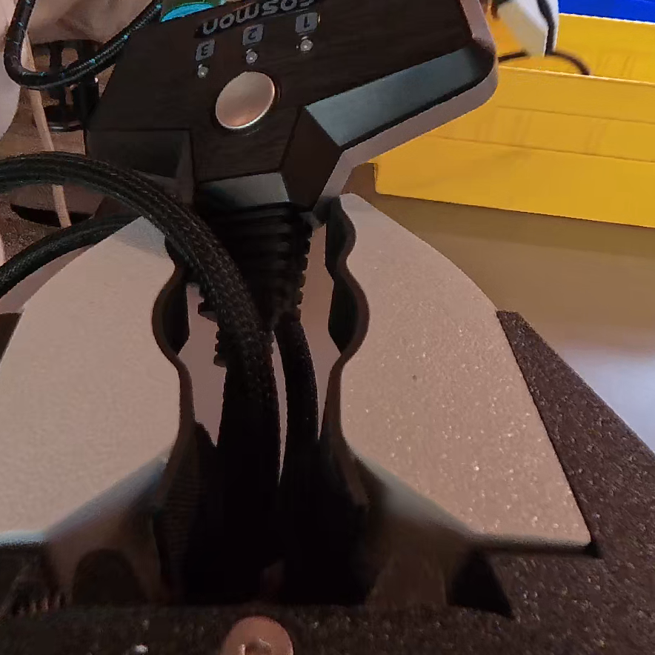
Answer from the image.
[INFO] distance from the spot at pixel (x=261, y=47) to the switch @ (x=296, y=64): 10 mm
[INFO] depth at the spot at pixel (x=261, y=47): 119 mm
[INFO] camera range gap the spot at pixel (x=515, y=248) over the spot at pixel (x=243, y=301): 289 mm
